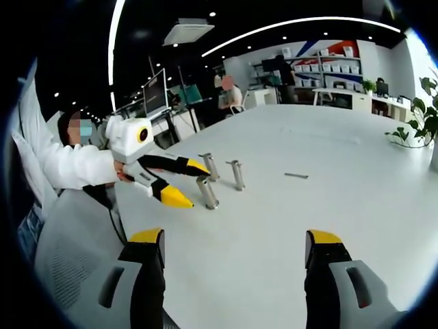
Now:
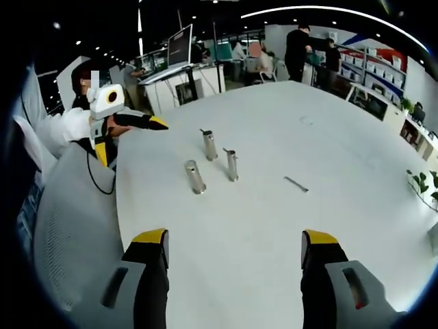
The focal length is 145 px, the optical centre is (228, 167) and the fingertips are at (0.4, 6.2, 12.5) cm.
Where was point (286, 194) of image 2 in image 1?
[291, 184]
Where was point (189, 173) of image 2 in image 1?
[202, 188]
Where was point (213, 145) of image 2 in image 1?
[214, 167]
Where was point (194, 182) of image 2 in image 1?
[208, 198]
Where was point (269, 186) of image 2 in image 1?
[274, 184]
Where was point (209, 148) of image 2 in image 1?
[211, 170]
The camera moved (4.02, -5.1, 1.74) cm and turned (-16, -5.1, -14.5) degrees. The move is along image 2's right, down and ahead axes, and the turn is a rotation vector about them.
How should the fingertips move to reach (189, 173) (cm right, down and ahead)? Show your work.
Same point in image 1: (202, 188)
Lens distortion: small
Without the rotation = (202, 188) rotated by (16, 5.1, 14.5) degrees = (216, 142)
Disparity in y = 142 - 173 = -31 px
Pixels from centre = 142 - 167 = -25 px
Depth = (focal length · move down - pixels from centre · move ahead) / disparity = (145 · (-5.1) - (-25) · 1.74) / (-31) = (-739.5 - (-43.5)) / (-31) = -696 / (-31) = 22.5 cm
Right of the camera ≈ -6.2 cm
Down from the camera ≈ 0.9 cm
Offset = (right, down, depth) - fingertips = (-6.2, 0.9, 22.5) - (0.4, 6.2, 12.5) = (-6.6, -5.3, 10.0) cm
Would closing now pinch that exact spot? no
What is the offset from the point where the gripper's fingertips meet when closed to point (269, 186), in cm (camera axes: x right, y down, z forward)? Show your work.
Same point in image 1: (274, 184)
Lens distortion: small
Without the rotation = (274, 184) rotated by (16, 5.1, 14.5) degrees = (288, 157)
Disparity in y = 157 - 186 = -29 px
Pixels from centre = 157 - 167 = -10 px
Depth = (focal length · move down - pixels from centre · move ahead) / disparity = (145 · (-5.1) - (-10) · 1.74) / (-29) = (-739.5 - (-17.4)) / (-29) = -722.1 / (-29) = 24.9 cm
Right of the camera ≈ 7.3 cm
Down from the camera ≈ 3.3 cm
Offset = (right, down, depth) - fingertips = (7.3, 3.3, 24.9) - (0.4, 6.2, 12.5) = (6.9, -2.9, 12.4) cm
Would closing now pinch that exact spot? no
